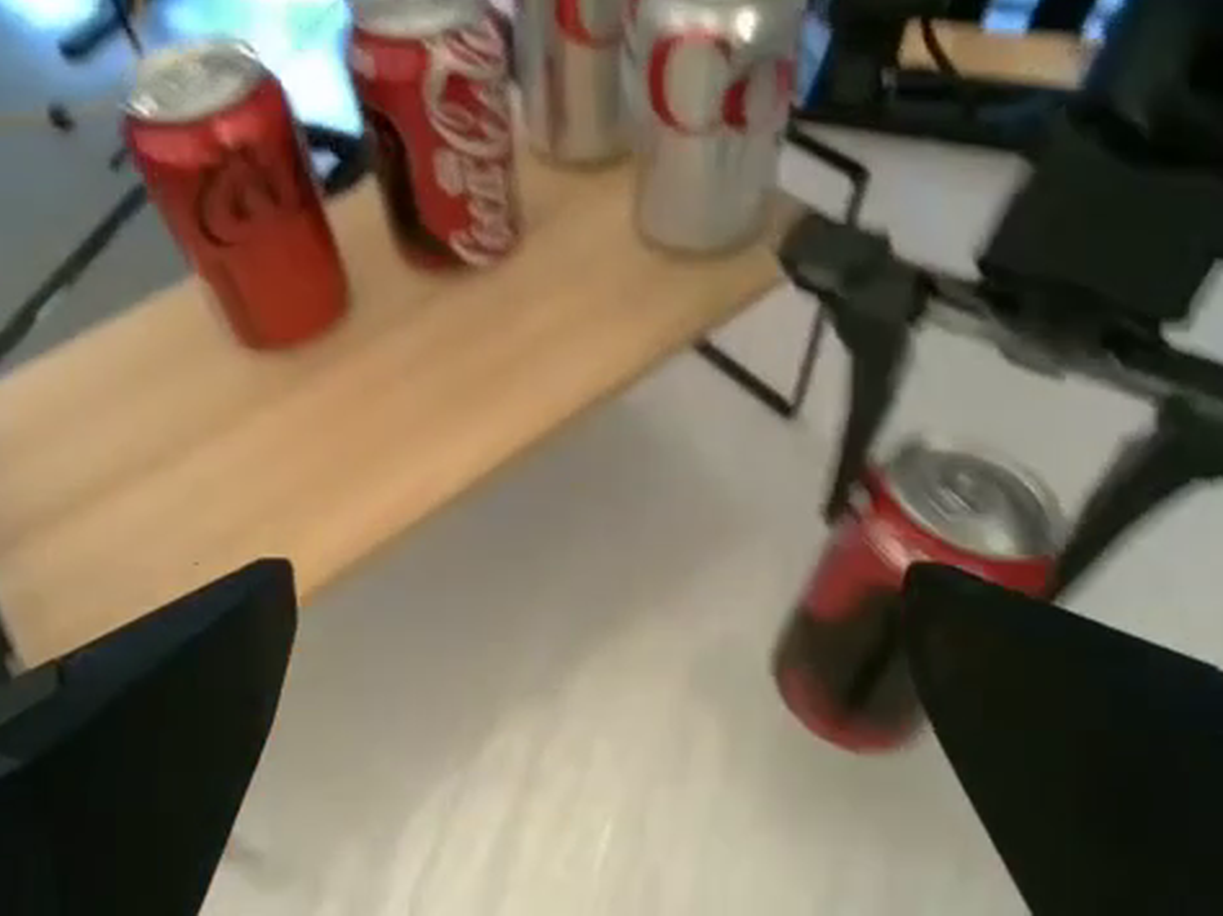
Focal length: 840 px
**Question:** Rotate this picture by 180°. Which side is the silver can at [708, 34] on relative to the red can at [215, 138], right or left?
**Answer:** left

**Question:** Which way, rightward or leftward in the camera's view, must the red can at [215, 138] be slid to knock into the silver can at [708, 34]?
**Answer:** rightward

